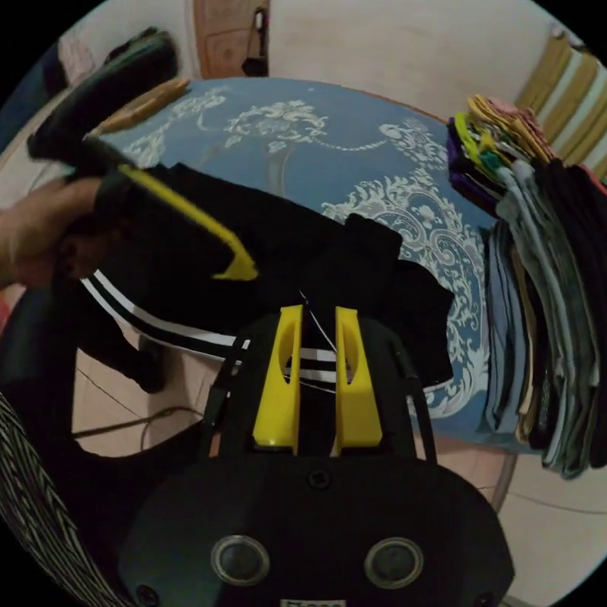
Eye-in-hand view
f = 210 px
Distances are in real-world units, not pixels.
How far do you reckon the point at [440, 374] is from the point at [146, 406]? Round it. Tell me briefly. About 102 centimeters, straight-line.
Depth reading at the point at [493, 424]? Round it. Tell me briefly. About 20 centimeters.
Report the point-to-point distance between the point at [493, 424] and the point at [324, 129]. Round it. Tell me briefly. Just about 73 centimeters.
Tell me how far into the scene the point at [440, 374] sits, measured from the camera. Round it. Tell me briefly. Roughly 23 centimeters from the viewpoint.
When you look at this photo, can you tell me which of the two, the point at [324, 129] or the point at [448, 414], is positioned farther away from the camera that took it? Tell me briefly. The point at [324, 129] is the more distant one.
